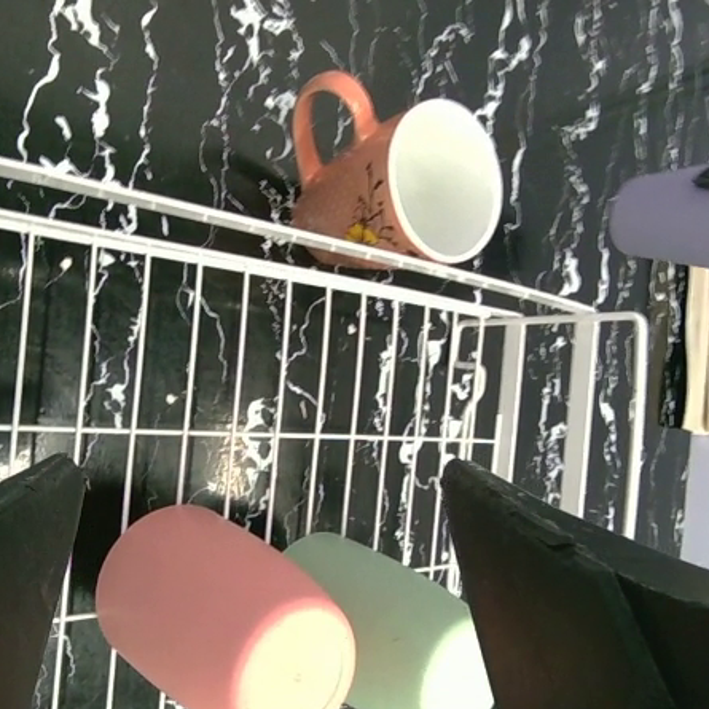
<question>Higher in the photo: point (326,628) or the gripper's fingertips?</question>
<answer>the gripper's fingertips</answer>
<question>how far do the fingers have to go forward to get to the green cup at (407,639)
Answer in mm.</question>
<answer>5 mm</answer>
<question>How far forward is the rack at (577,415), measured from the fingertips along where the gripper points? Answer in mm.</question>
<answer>153 mm</answer>
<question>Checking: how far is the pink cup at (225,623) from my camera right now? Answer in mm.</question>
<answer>211 mm</answer>
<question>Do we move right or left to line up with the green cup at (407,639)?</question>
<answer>right</answer>
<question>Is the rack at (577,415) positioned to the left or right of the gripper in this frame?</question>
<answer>right</answer>
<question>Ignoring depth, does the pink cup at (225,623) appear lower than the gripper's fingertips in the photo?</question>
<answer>yes</answer>
